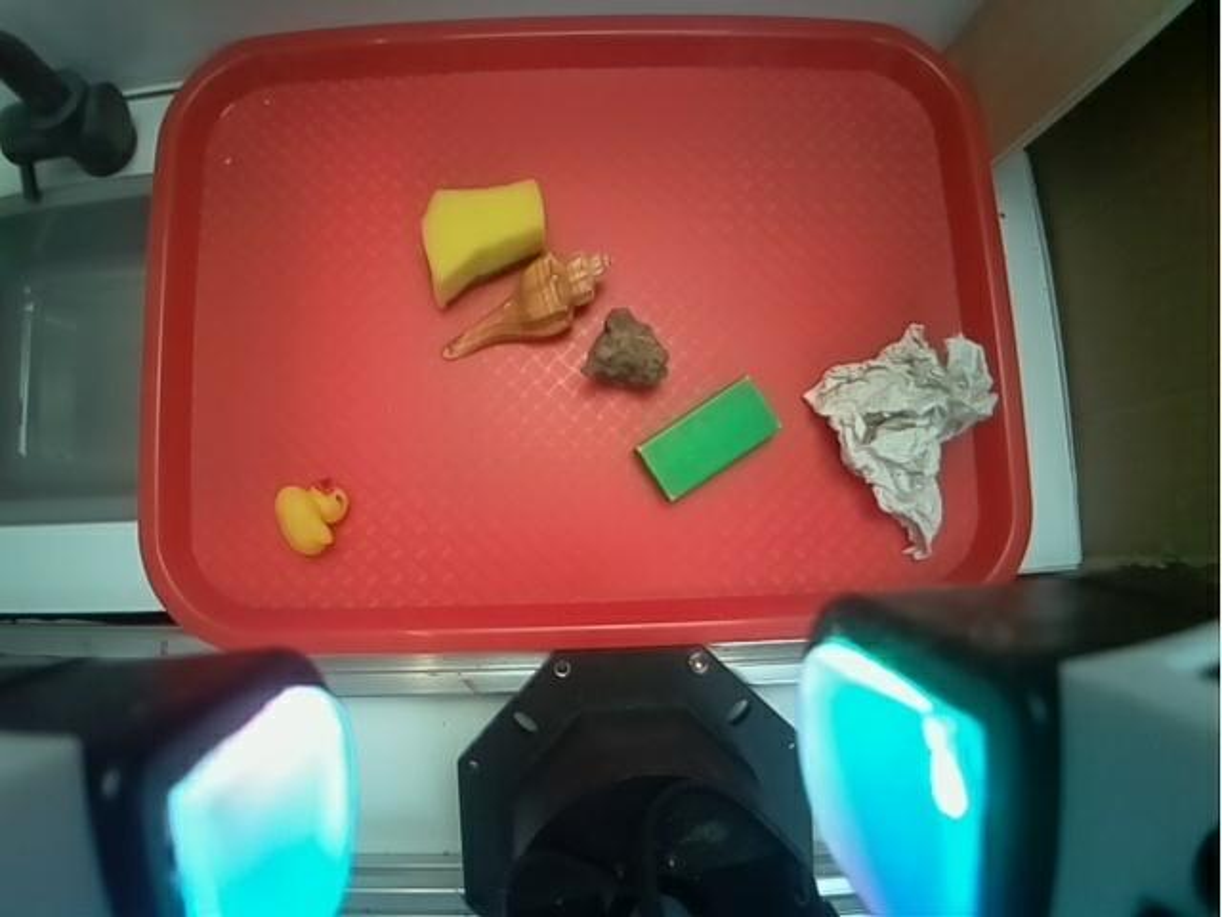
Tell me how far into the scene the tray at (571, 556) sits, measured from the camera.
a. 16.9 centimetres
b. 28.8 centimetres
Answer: b. 28.8 centimetres
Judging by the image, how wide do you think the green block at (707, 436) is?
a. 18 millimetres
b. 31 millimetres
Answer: b. 31 millimetres
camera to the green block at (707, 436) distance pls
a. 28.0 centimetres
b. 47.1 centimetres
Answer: a. 28.0 centimetres
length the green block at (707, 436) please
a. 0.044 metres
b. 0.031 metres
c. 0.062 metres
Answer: c. 0.062 metres
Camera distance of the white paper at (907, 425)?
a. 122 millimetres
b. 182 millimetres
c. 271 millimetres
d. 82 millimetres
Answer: c. 271 millimetres
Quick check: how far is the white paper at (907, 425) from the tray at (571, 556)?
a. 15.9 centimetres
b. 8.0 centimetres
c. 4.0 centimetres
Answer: a. 15.9 centimetres
